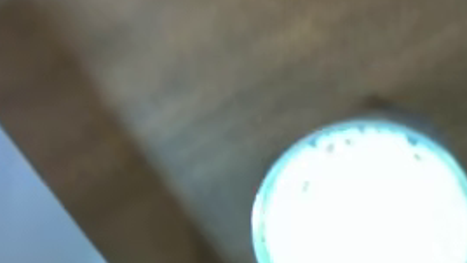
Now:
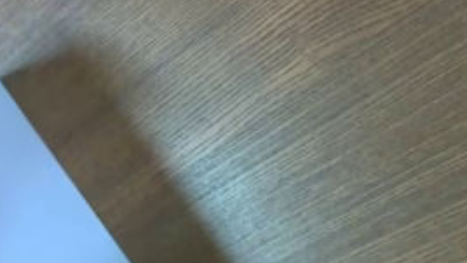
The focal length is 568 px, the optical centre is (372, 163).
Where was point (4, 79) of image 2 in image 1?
out of view
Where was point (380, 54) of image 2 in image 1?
[390, 22]
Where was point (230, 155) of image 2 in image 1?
[215, 126]
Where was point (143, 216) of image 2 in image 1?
[108, 192]
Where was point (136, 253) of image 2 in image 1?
[99, 232]
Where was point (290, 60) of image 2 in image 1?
[288, 22]
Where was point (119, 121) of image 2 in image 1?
[80, 82]
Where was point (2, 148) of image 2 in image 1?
out of view
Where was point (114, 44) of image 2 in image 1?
out of view
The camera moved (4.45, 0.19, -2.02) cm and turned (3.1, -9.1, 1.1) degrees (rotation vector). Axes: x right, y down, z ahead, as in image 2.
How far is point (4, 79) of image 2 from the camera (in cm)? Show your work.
Same point in image 1: out of view, so can't triangulate
Depth ≈ 33.0 cm
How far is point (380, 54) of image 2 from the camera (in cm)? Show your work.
Same point in image 1: (390, 22)
Lens distortion: small
With the camera's turn undone = (390, 22) rotated by (-3.1, 9.1, -1.1) degrees = (478, 51)
Parallax in x = 478 - 380 = 98 px
Pixels from centre = 478 - 372 = 106 px
Depth = (focal length × move right - pixels from centre × move ahead) / parallax = (568 × 4.45 - 106 × (-2.02)) / 98 = (2527.6 - (-214.12)) / 98 = 2741.72 / 98 = 28.0 cm
